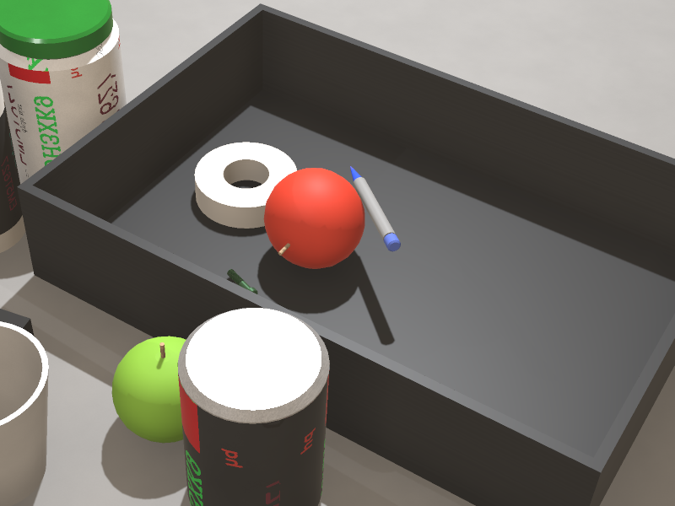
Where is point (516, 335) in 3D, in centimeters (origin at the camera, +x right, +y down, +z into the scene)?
(11.3, 5.2, 71.9)

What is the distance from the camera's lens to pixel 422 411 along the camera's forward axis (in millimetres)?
605

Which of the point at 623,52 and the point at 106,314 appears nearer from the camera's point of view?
the point at 106,314

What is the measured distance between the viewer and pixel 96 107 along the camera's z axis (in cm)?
73.9

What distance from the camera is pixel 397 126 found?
0.84 metres

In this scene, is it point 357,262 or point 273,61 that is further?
point 273,61

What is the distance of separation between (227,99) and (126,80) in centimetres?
9.9

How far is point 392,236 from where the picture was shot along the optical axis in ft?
2.28

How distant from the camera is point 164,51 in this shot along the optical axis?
938 millimetres

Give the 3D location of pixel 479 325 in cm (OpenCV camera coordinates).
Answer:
(9.0, 4.6, 72.3)

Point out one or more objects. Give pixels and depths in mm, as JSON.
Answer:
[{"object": "can", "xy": [254, 410], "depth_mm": 531}]

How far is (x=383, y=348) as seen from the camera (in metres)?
0.71

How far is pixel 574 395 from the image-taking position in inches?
26.96

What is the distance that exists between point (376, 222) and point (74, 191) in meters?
0.20

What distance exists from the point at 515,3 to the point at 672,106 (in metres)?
0.18

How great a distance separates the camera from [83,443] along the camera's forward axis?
648mm

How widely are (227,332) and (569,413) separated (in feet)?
0.75

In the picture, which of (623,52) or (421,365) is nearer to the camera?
(421,365)
